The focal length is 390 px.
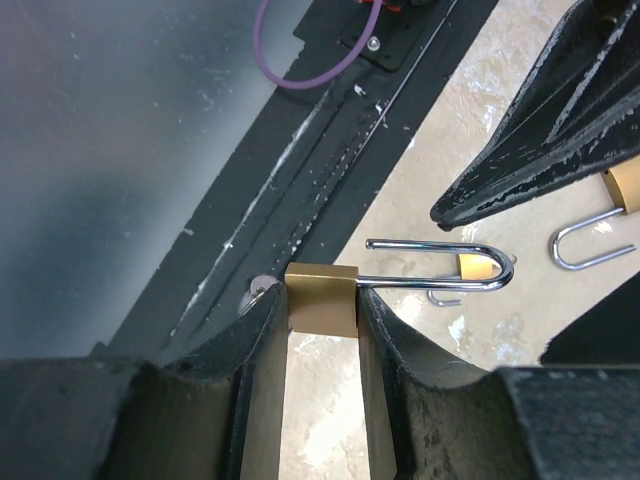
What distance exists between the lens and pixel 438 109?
0.411 meters

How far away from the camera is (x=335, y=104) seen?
1.347ft

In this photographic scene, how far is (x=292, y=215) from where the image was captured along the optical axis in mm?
406

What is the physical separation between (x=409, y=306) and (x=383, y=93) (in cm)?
22.3

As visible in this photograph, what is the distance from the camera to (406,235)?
403mm

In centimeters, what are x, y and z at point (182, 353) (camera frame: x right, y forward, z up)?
(-14.8, 39.8, -10.9)

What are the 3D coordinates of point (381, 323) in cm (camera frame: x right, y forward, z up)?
(1.4, 10.2, -2.0)

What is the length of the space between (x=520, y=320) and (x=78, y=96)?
0.521 m

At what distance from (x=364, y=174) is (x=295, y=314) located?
286 mm

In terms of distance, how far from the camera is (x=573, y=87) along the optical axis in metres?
0.105

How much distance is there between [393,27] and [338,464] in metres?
0.453

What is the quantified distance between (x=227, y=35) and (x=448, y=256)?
0.331 meters

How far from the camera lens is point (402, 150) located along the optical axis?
41.0 centimetres

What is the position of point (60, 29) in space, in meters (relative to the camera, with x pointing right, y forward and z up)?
(-0.294, 0.427, 0.238)

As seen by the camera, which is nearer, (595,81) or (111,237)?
(595,81)

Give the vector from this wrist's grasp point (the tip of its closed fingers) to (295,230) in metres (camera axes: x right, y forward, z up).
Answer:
(-0.032, 0.256, 0.034)

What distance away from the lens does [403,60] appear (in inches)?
16.20

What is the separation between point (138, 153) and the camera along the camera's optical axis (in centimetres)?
41.3

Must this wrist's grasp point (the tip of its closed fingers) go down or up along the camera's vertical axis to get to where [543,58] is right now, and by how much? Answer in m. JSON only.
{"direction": "up", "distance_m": 0.075}

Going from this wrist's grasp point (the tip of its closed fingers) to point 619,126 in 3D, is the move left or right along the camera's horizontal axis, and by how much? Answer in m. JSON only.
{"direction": "right", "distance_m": 0.067}

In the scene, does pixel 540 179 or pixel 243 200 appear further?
pixel 243 200

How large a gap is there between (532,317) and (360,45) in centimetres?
32.6

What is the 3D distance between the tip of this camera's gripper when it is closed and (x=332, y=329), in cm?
1.4

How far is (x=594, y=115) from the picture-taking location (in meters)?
0.093
